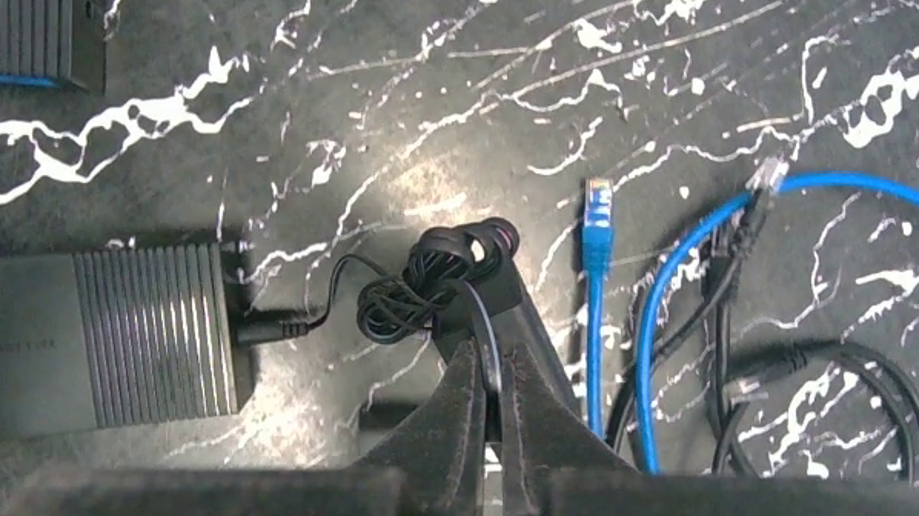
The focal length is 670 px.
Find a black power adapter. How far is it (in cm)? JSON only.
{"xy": [11, 347], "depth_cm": 23.3}
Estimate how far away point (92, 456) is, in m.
0.266
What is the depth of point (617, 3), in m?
0.294
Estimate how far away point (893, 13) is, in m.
0.325
